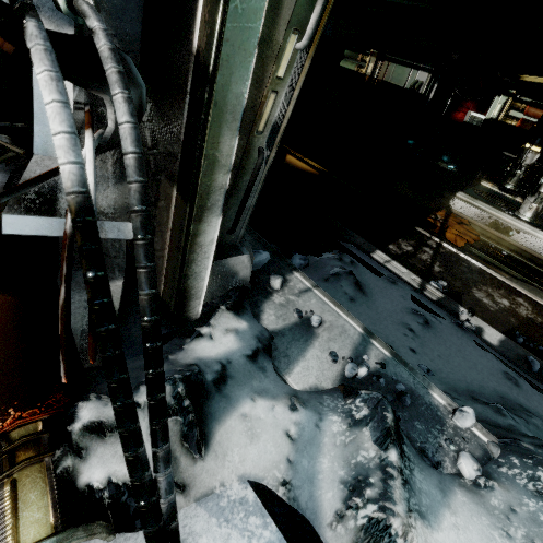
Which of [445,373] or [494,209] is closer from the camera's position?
[445,373]

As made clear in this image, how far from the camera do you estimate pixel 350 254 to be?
158 inches

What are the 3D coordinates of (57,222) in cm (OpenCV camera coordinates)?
(-52, -13, 90)

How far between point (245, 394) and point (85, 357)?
2.22ft

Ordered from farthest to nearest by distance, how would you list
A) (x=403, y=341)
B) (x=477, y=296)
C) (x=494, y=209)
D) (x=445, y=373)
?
(x=494, y=209) > (x=477, y=296) > (x=403, y=341) > (x=445, y=373)

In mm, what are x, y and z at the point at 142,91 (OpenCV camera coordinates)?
(-458, -650, 1247)

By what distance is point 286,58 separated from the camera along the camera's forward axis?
1.29 metres

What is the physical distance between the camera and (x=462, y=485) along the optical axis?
5.01 feet

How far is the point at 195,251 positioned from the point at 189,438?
767 mm

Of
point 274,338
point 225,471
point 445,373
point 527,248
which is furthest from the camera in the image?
point 527,248

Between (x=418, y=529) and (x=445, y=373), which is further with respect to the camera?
(x=445, y=373)

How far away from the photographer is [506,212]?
6.07 meters

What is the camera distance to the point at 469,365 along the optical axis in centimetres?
287

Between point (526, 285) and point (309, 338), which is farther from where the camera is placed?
point (526, 285)

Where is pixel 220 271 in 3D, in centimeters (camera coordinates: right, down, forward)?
(-27, -1, 194)

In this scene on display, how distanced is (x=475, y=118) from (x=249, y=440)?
33.5ft

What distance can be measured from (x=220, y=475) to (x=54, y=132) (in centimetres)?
123

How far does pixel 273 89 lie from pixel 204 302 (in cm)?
123

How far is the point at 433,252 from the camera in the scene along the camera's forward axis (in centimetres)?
477

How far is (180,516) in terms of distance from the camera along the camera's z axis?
1.26m

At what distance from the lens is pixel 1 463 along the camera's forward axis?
1134mm

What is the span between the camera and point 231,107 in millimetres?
1321

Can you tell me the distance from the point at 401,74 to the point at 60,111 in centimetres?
1009
